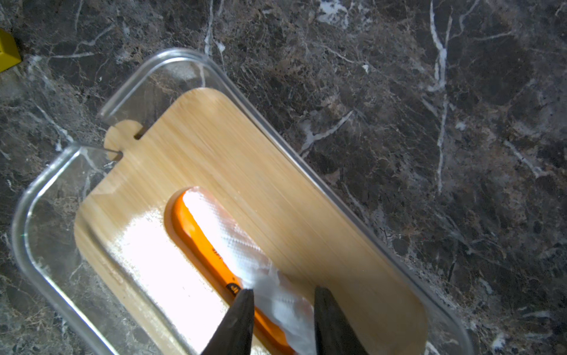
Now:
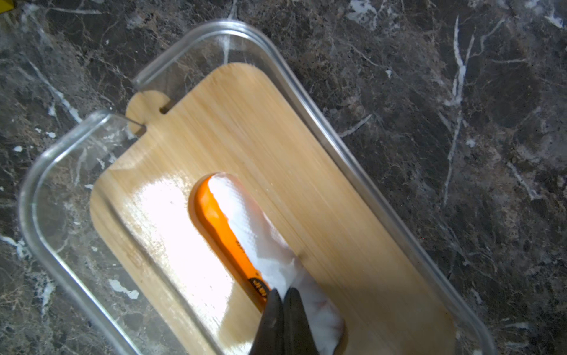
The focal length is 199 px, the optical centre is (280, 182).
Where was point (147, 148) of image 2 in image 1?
[124, 172]
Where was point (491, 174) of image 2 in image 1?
[487, 156]
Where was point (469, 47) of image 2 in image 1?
[448, 29]
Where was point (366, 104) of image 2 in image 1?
[346, 102]
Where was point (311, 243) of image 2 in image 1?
[280, 245]
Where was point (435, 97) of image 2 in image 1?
[417, 84]
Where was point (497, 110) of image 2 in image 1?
[486, 88]
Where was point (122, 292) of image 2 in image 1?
hidden
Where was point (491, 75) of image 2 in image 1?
[474, 53]
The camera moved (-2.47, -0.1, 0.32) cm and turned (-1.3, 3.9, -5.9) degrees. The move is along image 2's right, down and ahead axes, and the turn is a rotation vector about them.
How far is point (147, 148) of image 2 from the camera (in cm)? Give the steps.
Same point in image 1: (124, 172)
Lens distortion: small
Corrected for the turn = (124, 172) rotated by (1.3, -3.9, 5.9) degrees = (103, 149)
Parallax in x = 103 - 147 = -44 px
Pixels from centre = 103 - 280 = -177 px
Depth = (focal length * move right - pixels from centre * move ahead) / parallax = (199 * (-2.47) - (-177) * 0.32) / (-44) = (-491.53 - (-56.64)) / (-44) = -434.89 / (-44) = 9.9 cm
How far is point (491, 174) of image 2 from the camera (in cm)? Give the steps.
Same point in image 1: (487, 156)
Lens distortion: small
Corrected for the turn = (487, 156) rotated by (1.3, -3.9, 5.9) degrees = (463, 173)
Parallax in x = 463 - 491 = -28 px
Pixels from centre = 463 - 280 = 183 px
Depth = (focal length * move right - pixels from centre * move ahead) / parallax = (199 * (-2.47) - 183 * 0.32) / (-28) = (-491.53 - 58.56) / (-28) = -550.09 / (-28) = 19.6 cm
